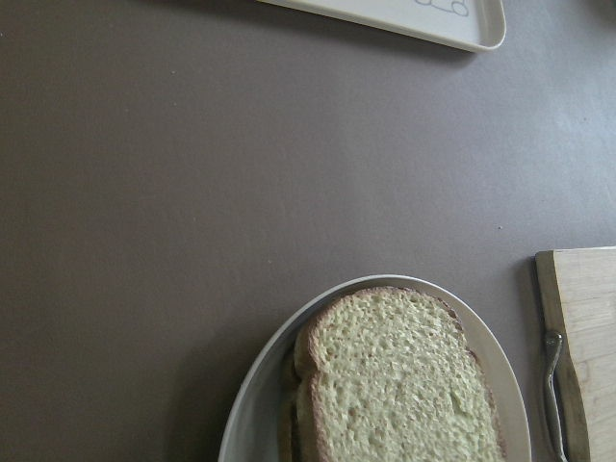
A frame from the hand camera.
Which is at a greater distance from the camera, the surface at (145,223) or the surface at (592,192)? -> The surface at (592,192), it's more distant.
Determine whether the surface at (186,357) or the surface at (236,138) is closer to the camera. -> Pretty sure it's the surface at (186,357).
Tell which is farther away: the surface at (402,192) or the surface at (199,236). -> The surface at (402,192), by depth.
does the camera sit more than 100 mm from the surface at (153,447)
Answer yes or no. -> yes
